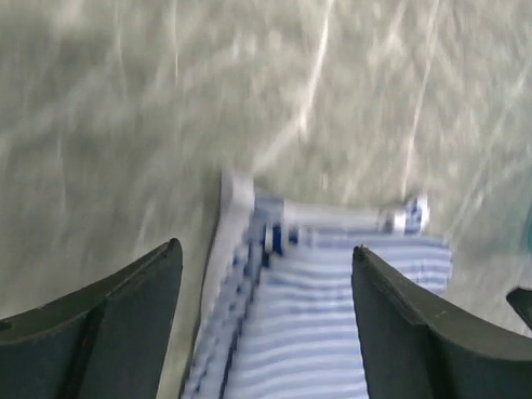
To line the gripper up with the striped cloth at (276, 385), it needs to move 0.002 m to the right.
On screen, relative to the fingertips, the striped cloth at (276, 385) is lower.
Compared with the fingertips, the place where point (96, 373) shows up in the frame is lower.
